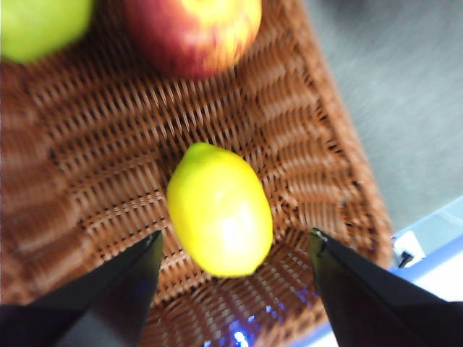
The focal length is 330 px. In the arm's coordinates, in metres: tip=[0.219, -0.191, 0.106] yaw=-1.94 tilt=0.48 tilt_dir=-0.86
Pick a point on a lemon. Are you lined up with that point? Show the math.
Lemon: at (220, 209)
Spot straight below the gripper: (217, 229)
Error right in the image ≈ 0.002 m
Error up in the image ≈ 0.011 m
Image right, in the arm's axes = (cos(yaw), sin(yaw)) = (cos(-1.94), sin(-1.94)) = (-0.361, -0.933)
Image up, in the arm's axes = (-sin(yaw), cos(yaw)) = (0.933, -0.361)
Move = error right * image right + error up * image up = 0.002 * (-0.361, -0.933) + 0.011 * (0.933, -0.361) = (0.010, -0.006) m
Target = tip + move = (0.219, -0.191) + (0.010, -0.006) = (0.229, -0.197) m
Distance to move = sqrt(0.010^2 + (-0.006)^2) = 0.012 m
Lined up (within 0.02 m)? 0.012 < 0.02, so yes
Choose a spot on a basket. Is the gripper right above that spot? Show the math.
Basket: at (303, 145)
Spot straight below the gripper: (217, 229)
Error right in the image ≈ 0.061 m
Error up in the image ≈ 0.050 m
Image right, in the arm's axes = (cos(yaw), sin(yaw)) = (cos(-1.94), sin(-1.94)) = (-0.361, -0.933)
Image up, in the arm's axes = (-sin(yaw), cos(yaw)) = (0.933, -0.361)
Move = error right * image right + error up * image up = 0.061 * (-0.361, -0.933) + 0.050 * (0.933, -0.361) = (0.025, -0.075) m
Target = tip + move = (0.219, -0.191) + (0.025, -0.075) = (0.244, -0.266) m
Distance to move = sqrt(0.025^2 + (-0.075)^2) = 0.079 m
Lined up (within 0.02 m)? 0.079 >= 0.02, so no
